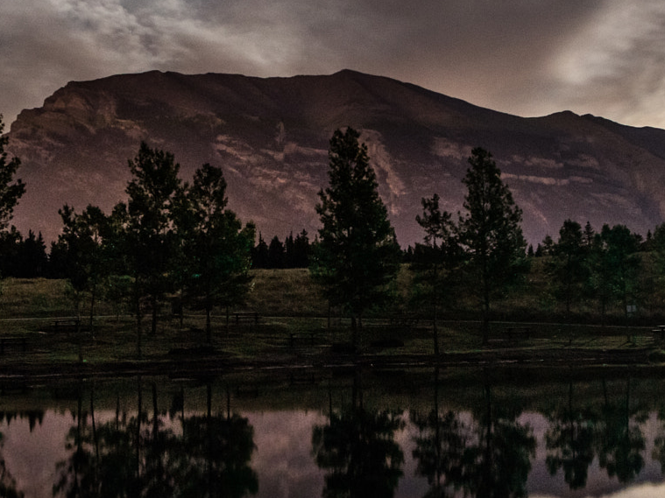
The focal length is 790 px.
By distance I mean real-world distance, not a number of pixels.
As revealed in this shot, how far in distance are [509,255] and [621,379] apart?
2429cm

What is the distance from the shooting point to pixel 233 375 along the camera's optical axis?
190 feet

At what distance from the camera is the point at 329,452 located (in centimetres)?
2575

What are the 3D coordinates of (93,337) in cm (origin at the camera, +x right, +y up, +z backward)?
(-2271, -839, -7113)

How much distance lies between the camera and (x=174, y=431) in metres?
29.8

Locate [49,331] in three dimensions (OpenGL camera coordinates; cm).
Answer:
(-2704, -785, -7100)

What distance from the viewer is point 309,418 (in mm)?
34217

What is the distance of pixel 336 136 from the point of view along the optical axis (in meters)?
80.1

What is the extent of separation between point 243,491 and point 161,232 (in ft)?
165

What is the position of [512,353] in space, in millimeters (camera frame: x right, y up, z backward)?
(15743, -9865, -76539)

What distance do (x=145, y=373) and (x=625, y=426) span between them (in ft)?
120

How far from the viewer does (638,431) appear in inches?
1263

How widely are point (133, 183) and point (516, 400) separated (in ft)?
125

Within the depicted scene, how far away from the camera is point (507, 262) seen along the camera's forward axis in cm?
8098

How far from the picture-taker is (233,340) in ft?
245

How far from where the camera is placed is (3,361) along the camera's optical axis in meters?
56.1
